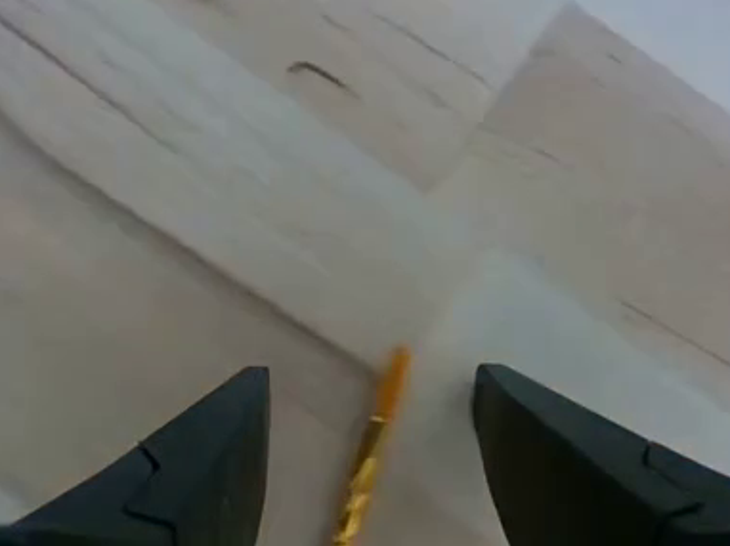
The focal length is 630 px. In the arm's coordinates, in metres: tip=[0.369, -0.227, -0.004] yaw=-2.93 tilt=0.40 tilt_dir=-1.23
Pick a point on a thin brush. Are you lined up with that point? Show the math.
Thin brush: at (360, 489)
Where the gripper would land: (386, 397)
Offset right in the picture ≈ -0.006 m
Offset up in the picture ≈ -0.016 m
Picture right, in the arm's axes = (cos(yaw), sin(yaw)) = (cos(-2.93), sin(-2.93)) = (-0.978, -0.210)
Picture up, in the arm's axes = (-sin(yaw), cos(yaw)) = (0.210, -0.978)
Move = offset right × picture right + offset up × picture up = -0.006 × (-0.978, -0.210) + (-0.016) × (0.210, -0.978) = (0.003, 0.017) m
New position = tip + move = (0.369, -0.227) + (0.003, 0.017) = (0.372, -0.210) m
Length of the move = √(0.003² + 0.017²) = 0.017 m
Lined up (within 0.02 m)? 0.017 < 0.02, so yes
